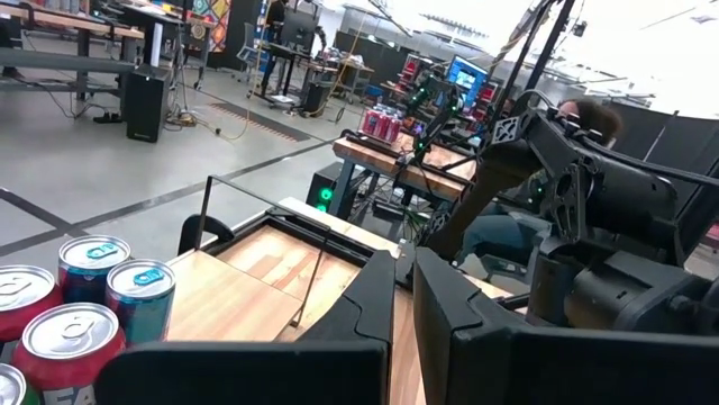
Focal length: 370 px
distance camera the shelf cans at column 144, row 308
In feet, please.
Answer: 1.0 feet
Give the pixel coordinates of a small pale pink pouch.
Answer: can't see any small pale pink pouch
